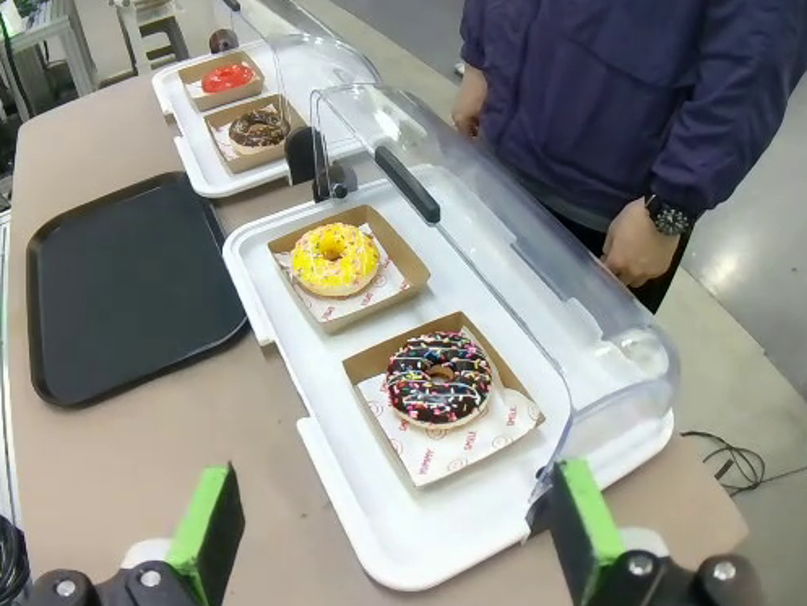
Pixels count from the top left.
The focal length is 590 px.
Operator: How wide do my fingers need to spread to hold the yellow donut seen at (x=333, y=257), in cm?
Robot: 9.3
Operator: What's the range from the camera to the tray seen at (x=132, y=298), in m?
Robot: 0.689
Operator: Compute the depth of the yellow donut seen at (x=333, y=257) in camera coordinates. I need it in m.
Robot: 0.642
